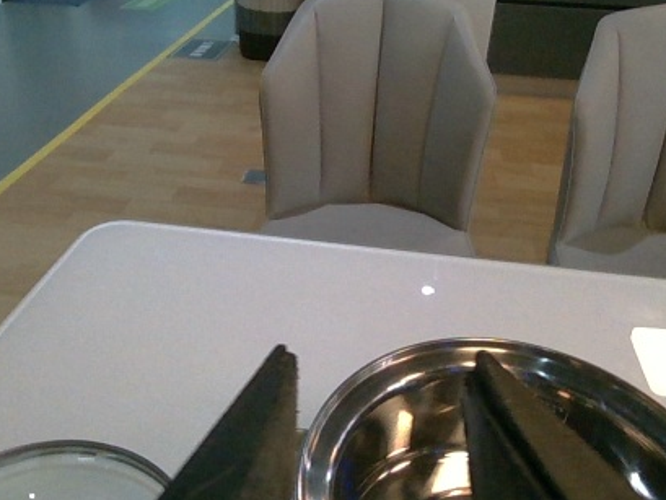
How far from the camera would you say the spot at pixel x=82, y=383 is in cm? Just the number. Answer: 60.1
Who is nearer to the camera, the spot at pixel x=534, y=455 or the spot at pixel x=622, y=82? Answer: spot at pixel x=534, y=455
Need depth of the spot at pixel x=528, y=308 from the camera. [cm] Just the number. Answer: 72.2
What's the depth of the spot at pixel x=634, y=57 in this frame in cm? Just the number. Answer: 127.4
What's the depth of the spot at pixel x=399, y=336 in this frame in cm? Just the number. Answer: 67.8
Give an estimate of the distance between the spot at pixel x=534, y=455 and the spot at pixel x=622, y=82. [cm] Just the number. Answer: 136.9
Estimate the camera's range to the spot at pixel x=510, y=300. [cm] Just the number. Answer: 73.5
